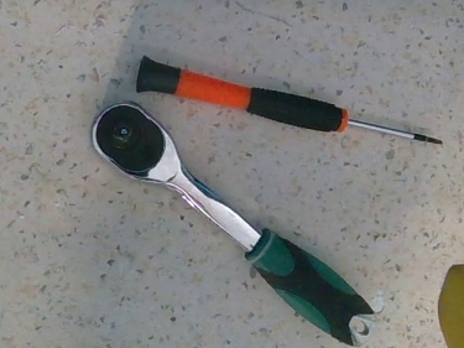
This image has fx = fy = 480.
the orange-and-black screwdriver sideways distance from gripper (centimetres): 4.7 right
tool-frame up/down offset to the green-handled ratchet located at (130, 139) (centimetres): 2.5 down
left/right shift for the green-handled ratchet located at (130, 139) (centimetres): 2.8 left
